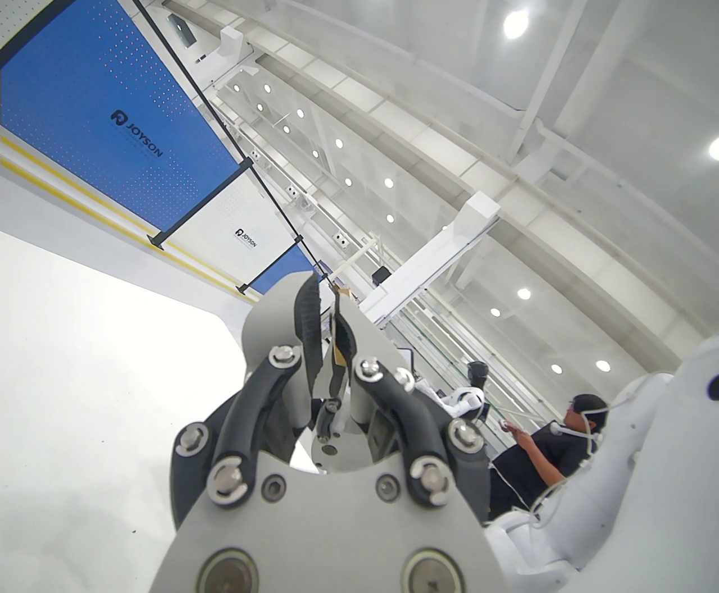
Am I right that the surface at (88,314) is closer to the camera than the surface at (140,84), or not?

Yes.

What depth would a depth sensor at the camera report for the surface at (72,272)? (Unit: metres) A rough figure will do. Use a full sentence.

From where the picture was taken, the surface at (72,272) is about 0.4 m away.

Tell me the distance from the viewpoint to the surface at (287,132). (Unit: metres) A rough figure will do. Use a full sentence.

The z-distance from the camera to the surface at (287,132) is 7.2 m.

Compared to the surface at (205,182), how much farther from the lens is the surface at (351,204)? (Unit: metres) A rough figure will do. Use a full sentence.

From the viewpoint, the surface at (351,204) is farther than the surface at (205,182) by approximately 4.9 m.

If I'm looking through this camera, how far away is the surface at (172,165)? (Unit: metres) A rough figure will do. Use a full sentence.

The surface at (172,165) sits 2.0 m from the camera.

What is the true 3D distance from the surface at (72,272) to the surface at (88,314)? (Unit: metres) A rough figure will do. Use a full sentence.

distance from the surface at (72,272) to the surface at (88,314) is roughly 0.1 m

